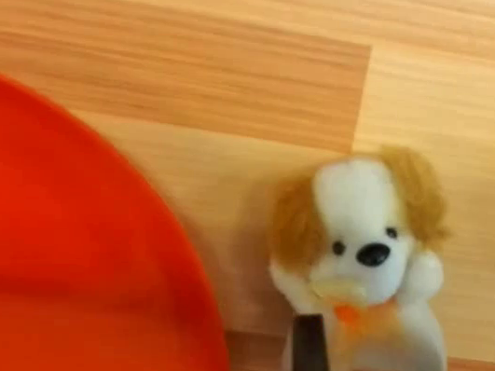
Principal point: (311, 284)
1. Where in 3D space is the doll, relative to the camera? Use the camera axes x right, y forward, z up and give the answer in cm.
[1.3, 18.5, 1.6]
